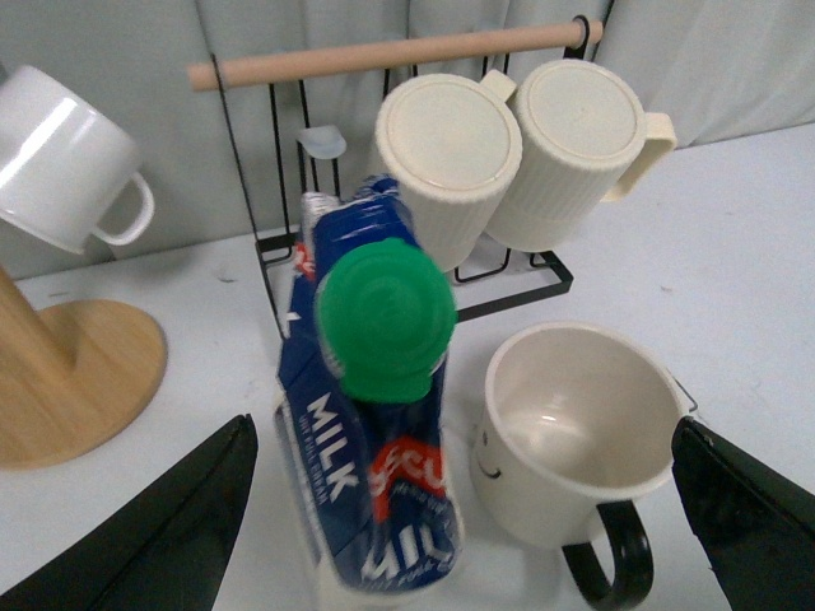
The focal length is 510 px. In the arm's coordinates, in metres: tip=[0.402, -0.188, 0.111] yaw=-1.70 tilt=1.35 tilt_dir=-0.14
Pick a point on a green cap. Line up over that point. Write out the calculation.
Green cap: pixel (386, 306)
Going straight down, the gripper lands at: (435, 506)
Gap right in the image ≈ -0.014 m
Gap up in the image ≈ 0.017 m
Image right, in the arm's axes = (cos(yaw), sin(yaw)) = (cos(-1.70), sin(-1.70)) = (-0.129, -0.992)
Image up, in the arm's axes = (-sin(yaw), cos(yaw)) = (0.992, -0.129)
Move = gap right × image right + gap up × image up = -0.014 × (-0.129, -0.992) + 0.017 × (0.992, -0.129) = (0.019, 0.012) m
Target = tip + move = (0.402, -0.188) + (0.019, 0.012) = (0.421, -0.176) m
Distance to move = √(0.019² + 0.012²) = 0.022 m
Lined up already (within 0.02 m)? 0.022 ≥ 0.02, so no
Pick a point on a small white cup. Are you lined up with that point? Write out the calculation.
Small white cup: pixel (448, 134)
Going straight down, the gripper lands at: (435, 506)
Gap right in the image ≈ 0.011 m
Gap up in the image ≈ 0.184 m
Image right, in the arm's axes = (cos(yaw), sin(yaw)) = (cos(-1.70), sin(-1.70)) = (-0.129, -0.992)
Image up, in the arm's axes = (-sin(yaw), cos(yaw)) = (0.992, -0.129)
Move = gap right × image right + gap up × image up = 0.011 × (-0.129, -0.992) + 0.184 × (0.992, -0.129) = (0.181, -0.035) m
Target = tip + move = (0.402, -0.188) + (0.181, -0.035) = (0.583, -0.223) m
Distance to move = √(0.181² + (-0.035)²) = 0.184 m
Lined up (within 0.02 m)? 0.184 ≥ 0.02, so no
